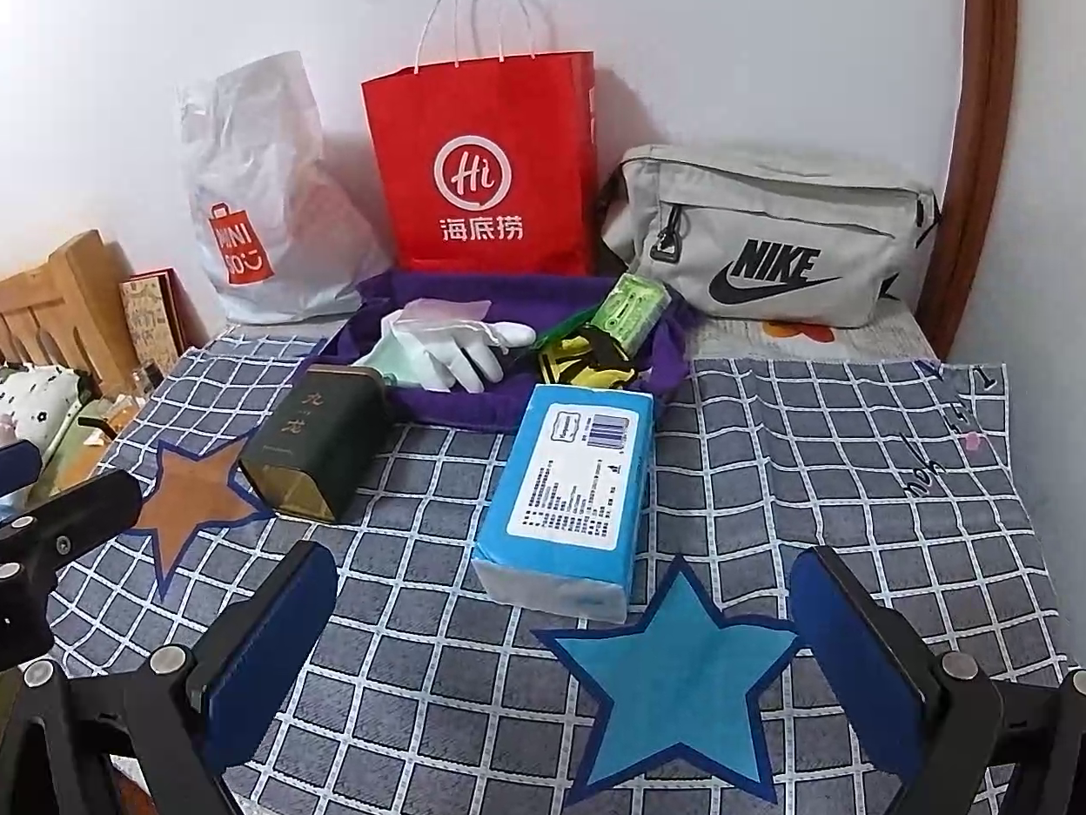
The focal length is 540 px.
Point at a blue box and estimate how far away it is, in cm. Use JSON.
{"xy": [555, 537], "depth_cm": 29.9}
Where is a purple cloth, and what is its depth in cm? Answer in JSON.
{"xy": [541, 301], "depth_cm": 59.2}
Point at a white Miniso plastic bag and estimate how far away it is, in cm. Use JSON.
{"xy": [284, 242], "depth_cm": 51.4}
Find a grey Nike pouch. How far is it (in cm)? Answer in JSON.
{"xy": [807, 239], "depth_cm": 49.9}
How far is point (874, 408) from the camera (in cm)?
44.4
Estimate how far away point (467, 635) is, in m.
0.31
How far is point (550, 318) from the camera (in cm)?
57.5
